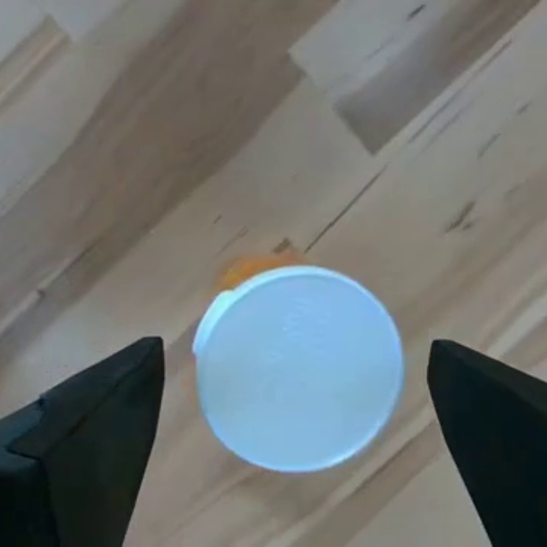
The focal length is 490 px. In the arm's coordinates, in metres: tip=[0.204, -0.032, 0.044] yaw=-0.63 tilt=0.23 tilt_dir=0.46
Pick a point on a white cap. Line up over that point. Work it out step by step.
White cap: at (297, 339)
Going straight down, the gripper lands at: (304, 358)
Offset right in the picture ~ -0.002 m
Offset up in the picture ~ 0.005 m
Picture right, in the arm's axes = (cos(yaw), sin(yaw)) = (cos(-0.63), sin(-0.63)) = (0.808, -0.589)
Picture up, in the arm's axes = (-sin(yaw), cos(yaw)) = (0.589, 0.808)
Move = offset right * picture right + offset up * picture up = -0.002 * (0.808, -0.589) + 0.005 * (0.589, 0.808) = (0.001, 0.005) m
Target = tip + move = (0.204, -0.032) + (0.001, 0.005) = (0.205, -0.027) m
Distance to move = sqrt(0.001**2 + 0.005**2) = 0.005 m
Lined up to begin with (within 0.02 m)? 0.005 < 0.02, so yes
